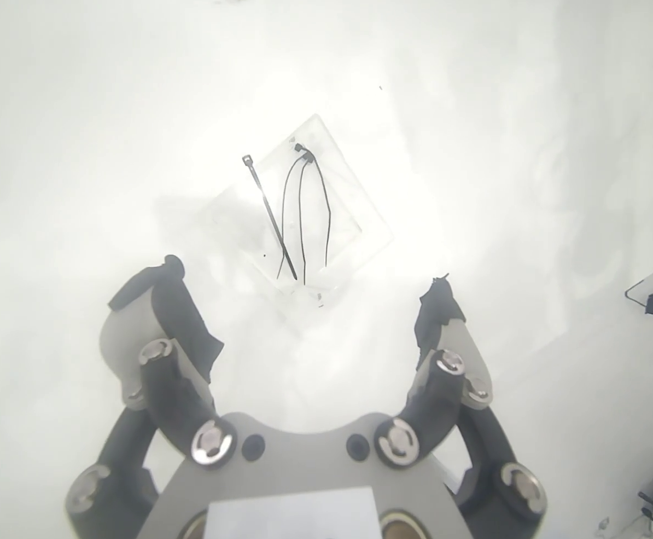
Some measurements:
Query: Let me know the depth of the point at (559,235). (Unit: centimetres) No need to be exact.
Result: 28 cm
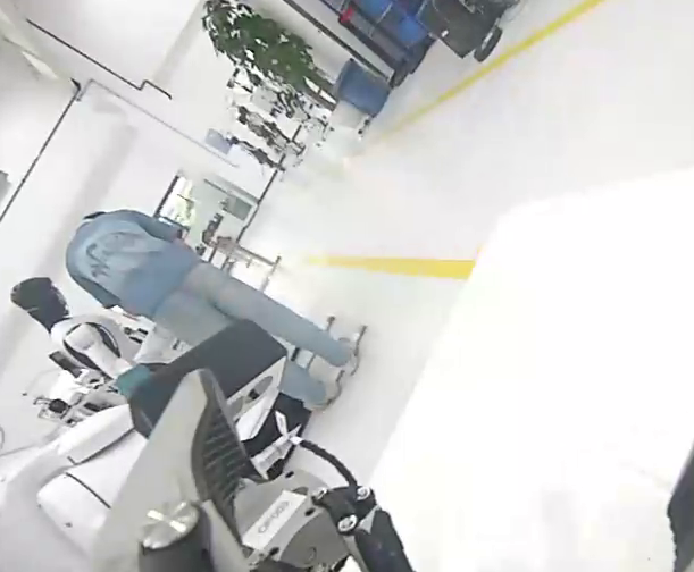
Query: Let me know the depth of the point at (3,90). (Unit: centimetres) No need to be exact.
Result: 688 cm
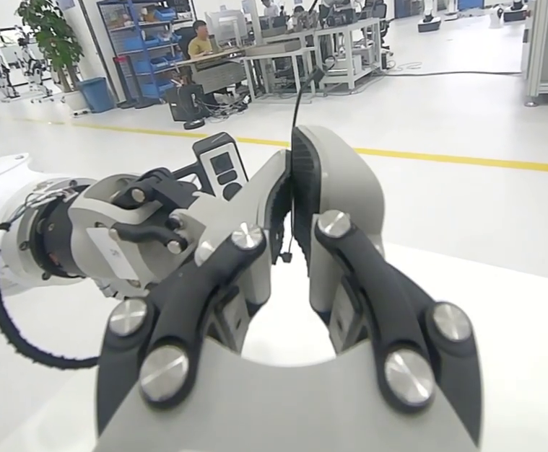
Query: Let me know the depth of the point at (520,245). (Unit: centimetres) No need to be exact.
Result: 134 cm
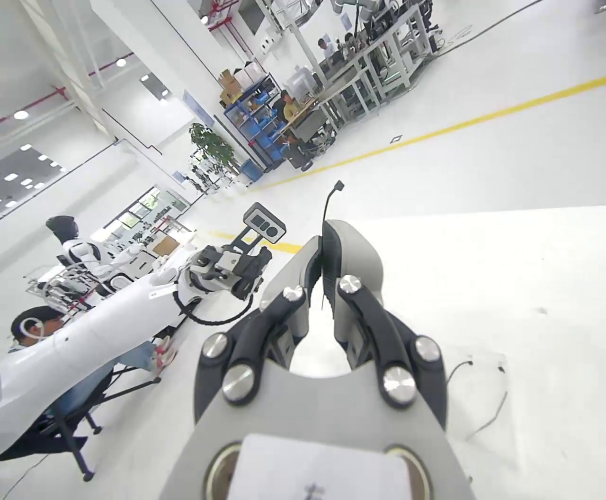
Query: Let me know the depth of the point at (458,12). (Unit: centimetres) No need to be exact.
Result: 389 cm
